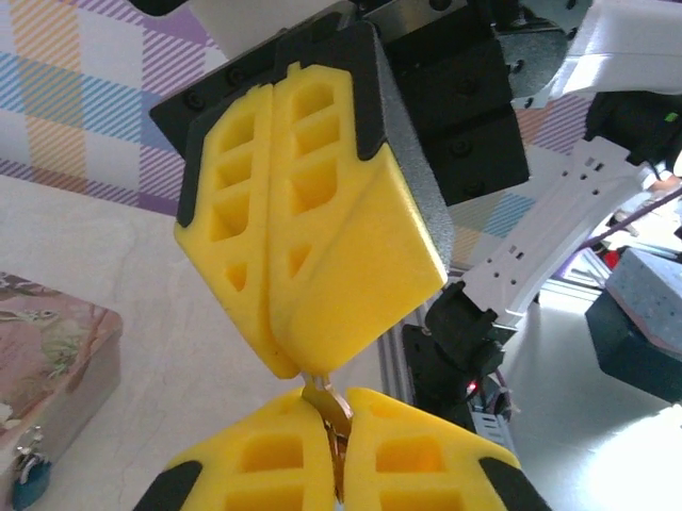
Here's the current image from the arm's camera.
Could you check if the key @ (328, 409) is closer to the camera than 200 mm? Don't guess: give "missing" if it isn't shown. Yep.
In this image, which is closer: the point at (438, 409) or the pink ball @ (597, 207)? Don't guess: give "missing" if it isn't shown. missing
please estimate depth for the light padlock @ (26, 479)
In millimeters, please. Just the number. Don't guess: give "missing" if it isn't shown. 294
